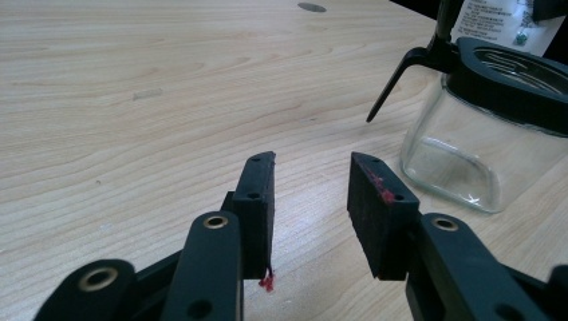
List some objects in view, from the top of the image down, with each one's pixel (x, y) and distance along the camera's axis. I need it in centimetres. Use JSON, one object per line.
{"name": "white label packet", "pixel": [505, 23], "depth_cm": 29.3}
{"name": "glass jar with black lid", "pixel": [494, 121], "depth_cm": 15.1}

